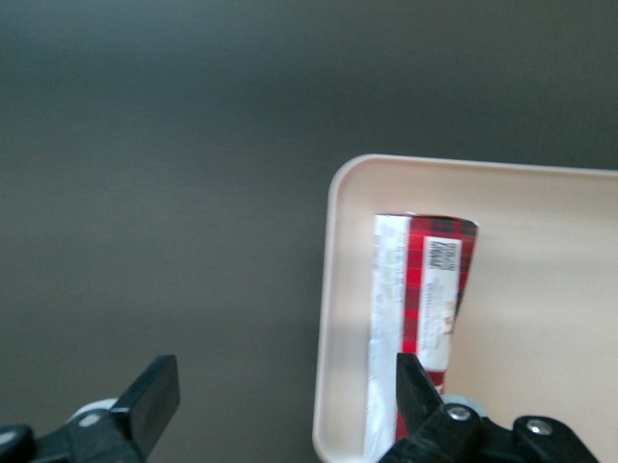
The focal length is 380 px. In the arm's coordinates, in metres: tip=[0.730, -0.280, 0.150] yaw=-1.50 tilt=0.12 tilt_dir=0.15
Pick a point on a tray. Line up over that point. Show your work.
Tray: pixel (333, 289)
Where the gripper would land: (298, 291)
Offset right in the image: about 0.029 m
Offset up in the image: about 0.002 m
Image right, in the arm's axes = (cos(yaw), sin(yaw)) = (cos(-1.50), sin(-1.50)) = (0.071, -0.997)
Image up, in the arm's axes = (-sin(yaw), cos(yaw)) = (0.997, 0.071)
Move = offset right * image right + offset up * image up = 0.029 * (0.071, -0.997) + 0.002 * (0.997, 0.071) = (0.004, -0.029) m
Goal = tip + move = (0.730, -0.280) + (0.004, -0.029) = (0.734, -0.309) m
Length of the move = sqrt(0.004^2 + (-0.029)^2) = 0.029 m
Lined up before moving (within 0.02 m)? 0.029 >= 0.02, so no
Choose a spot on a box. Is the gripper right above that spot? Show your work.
Box: pixel (425, 299)
Where the gripper would land: (298, 291)
Offset right in the image: about 0.079 m
Offset up in the image: about 0.011 m (as if seen from straight overhead; perspective puts the point's pixel below the landing spot)
Image right, in the arm's axes = (cos(yaw), sin(yaw)) = (cos(-1.50), sin(-1.50)) = (0.071, -0.997)
Image up, in the arm's axes = (-sin(yaw), cos(yaw)) = (0.997, 0.071)
Move = offset right * image right + offset up * image up = 0.079 * (0.071, -0.997) + 0.011 * (0.997, 0.071) = (0.017, -0.078) m
Goal = tip + move = (0.730, -0.280) + (0.017, -0.078) = (0.747, -0.358) m
Length of the move = sqrt(0.017^2 + (-0.078)^2) = 0.080 m
Lined up (within 0.02 m)? 0.080 >= 0.02, so no
